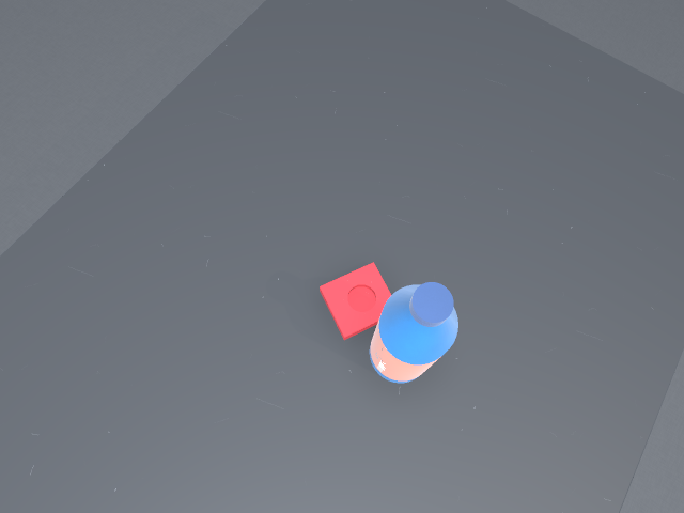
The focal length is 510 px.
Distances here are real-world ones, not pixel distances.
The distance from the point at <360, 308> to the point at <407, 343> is 15 cm.
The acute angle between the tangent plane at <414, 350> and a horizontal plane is 63°.
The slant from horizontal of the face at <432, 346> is 63°.
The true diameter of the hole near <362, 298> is 3 cm.
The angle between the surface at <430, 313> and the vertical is 90°.
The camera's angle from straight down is 22°.
